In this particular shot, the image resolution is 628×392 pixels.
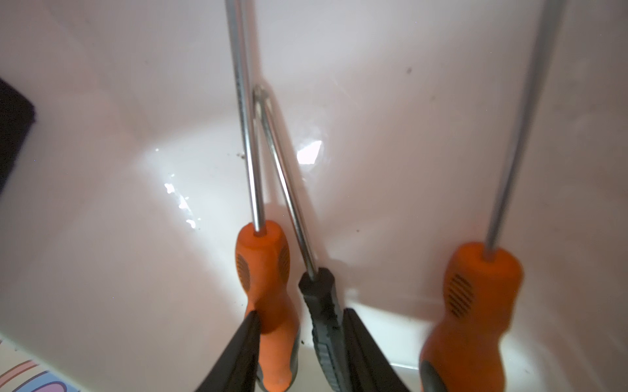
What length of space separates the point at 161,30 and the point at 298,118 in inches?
1.84

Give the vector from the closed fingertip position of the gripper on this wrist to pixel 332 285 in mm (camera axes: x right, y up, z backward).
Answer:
(11, 11, -8)

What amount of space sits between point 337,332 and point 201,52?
0.120m

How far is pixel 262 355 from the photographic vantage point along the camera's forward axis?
10.1 centimetres

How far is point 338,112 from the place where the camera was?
0.066 meters

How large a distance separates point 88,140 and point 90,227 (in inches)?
1.14

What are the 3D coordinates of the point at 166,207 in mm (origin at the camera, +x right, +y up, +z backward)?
(-61, -5, -96)

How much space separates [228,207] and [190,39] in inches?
2.35

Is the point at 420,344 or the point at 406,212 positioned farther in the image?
the point at 420,344

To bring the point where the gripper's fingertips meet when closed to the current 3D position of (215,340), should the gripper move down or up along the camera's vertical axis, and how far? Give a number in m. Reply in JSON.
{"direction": "down", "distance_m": 0.023}

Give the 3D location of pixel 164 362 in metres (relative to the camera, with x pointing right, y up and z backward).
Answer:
(-0.065, -0.072, -0.101)

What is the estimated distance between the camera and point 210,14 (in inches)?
2.39

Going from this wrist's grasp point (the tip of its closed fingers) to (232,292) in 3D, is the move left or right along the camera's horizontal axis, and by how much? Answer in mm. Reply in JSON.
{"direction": "left", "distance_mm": 42}

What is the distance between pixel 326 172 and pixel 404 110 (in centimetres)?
3.1

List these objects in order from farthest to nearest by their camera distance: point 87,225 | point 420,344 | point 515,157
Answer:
point 420,344
point 87,225
point 515,157

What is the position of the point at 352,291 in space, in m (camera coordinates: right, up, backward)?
(0.022, -0.043, -0.107)

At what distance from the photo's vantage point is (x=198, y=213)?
0.332ft

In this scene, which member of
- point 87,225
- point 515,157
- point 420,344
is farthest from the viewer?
point 420,344

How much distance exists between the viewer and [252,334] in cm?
7.9

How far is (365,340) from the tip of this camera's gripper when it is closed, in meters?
0.030

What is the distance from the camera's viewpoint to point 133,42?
0.069 meters

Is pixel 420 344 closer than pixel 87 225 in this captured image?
No

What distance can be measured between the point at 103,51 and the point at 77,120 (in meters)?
0.023

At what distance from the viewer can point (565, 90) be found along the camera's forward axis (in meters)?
0.051

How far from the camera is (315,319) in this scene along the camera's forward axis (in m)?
0.107

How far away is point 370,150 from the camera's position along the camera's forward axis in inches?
2.74

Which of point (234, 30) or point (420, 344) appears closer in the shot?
point (234, 30)
